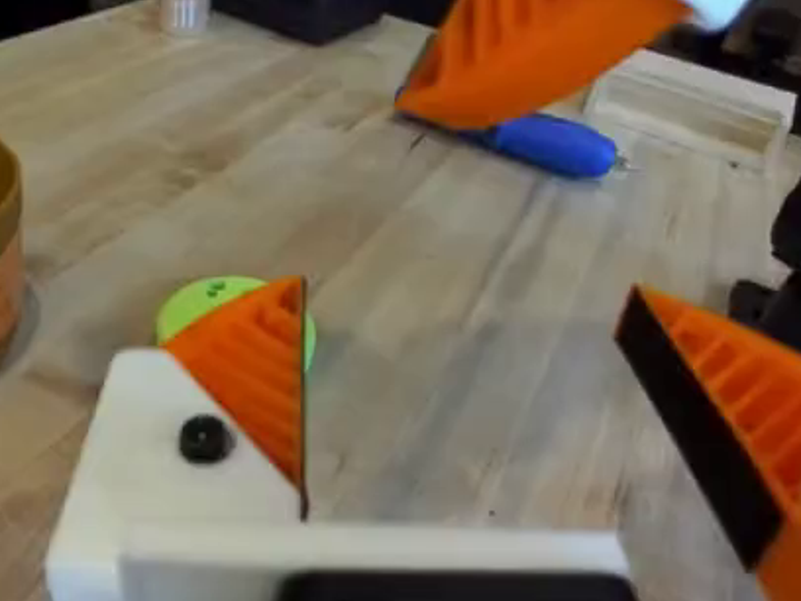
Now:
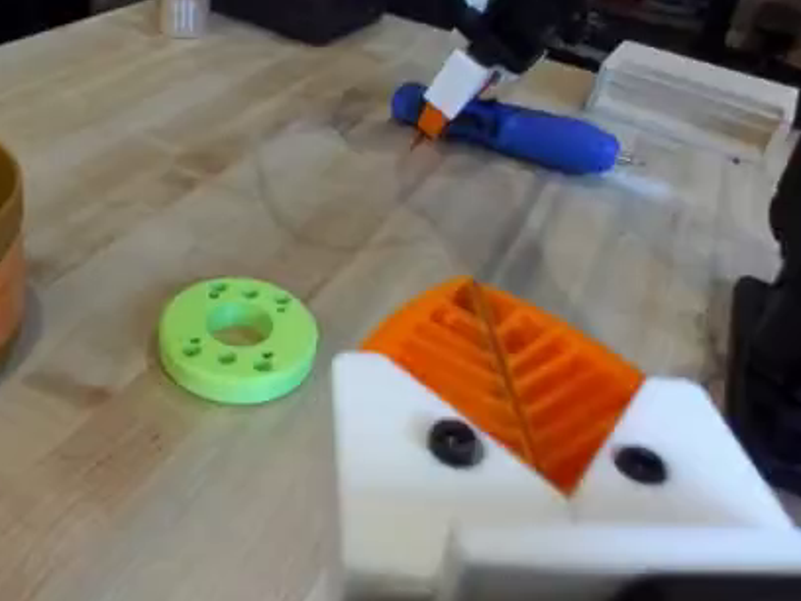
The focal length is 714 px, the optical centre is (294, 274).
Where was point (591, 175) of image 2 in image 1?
[589, 179]
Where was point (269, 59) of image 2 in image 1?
[269, 59]
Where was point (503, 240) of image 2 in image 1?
[501, 242]
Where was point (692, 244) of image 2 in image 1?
[689, 248]
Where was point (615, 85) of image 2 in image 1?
[613, 89]
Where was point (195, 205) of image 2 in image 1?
[194, 203]
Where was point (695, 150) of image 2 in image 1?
[693, 154]
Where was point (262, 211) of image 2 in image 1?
[260, 210]
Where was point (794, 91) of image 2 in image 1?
[791, 96]
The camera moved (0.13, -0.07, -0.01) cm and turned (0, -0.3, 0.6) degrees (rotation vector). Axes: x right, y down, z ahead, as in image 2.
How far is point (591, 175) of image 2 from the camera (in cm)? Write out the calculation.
Match in image 1: (589, 179)
Lens distortion: small
With the camera's turn undone = (589, 179) rotated by (0, 0.3, -0.6) degrees = (592, 176)
Shift in x = 592 - 591 = 1 px, too small to triangulate
Depth by eye ≈ 65.4 cm
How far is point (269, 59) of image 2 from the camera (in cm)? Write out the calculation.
Match in image 1: (269, 59)
Lens distortion: small
With the camera's turn undone = (269, 59) rotated by (0, 0.3, -0.6) degrees = (270, 59)
Shift in x = 270 - 269 = 1 px, too small to triangulate
Depth by eye ≈ 79.3 cm
